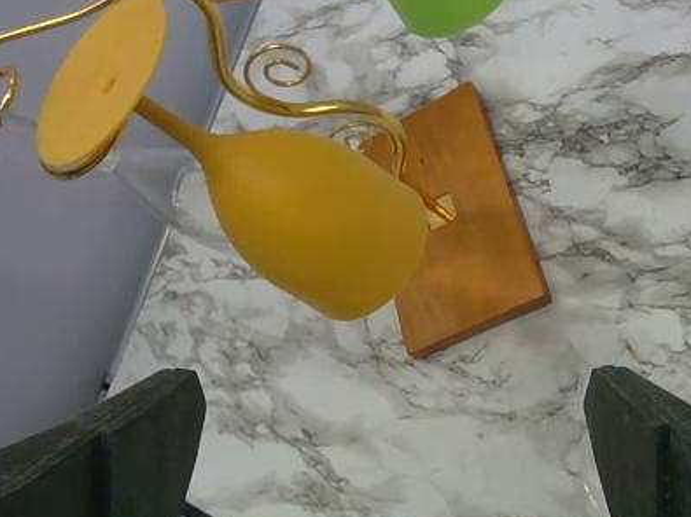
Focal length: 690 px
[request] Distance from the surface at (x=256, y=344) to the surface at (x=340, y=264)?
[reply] 34.1 cm
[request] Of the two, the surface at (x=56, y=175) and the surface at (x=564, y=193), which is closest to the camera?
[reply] the surface at (x=56, y=175)
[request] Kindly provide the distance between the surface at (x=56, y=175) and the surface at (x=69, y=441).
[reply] 19.2 cm
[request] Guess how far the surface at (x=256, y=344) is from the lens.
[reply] 66.4 cm
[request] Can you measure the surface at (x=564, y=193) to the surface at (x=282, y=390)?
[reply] 30.2 cm
